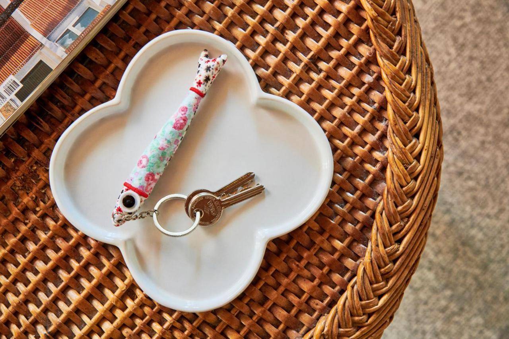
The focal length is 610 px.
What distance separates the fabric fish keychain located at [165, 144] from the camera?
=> Roughly 395 millimetres.
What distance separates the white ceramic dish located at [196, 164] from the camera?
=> Roughly 412 millimetres.
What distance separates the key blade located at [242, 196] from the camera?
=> Roughly 404 millimetres.
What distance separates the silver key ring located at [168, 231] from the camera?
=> Roughly 398 millimetres.
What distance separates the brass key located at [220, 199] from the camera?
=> Roughly 403 millimetres.
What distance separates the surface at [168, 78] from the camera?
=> Roughly 416 millimetres.
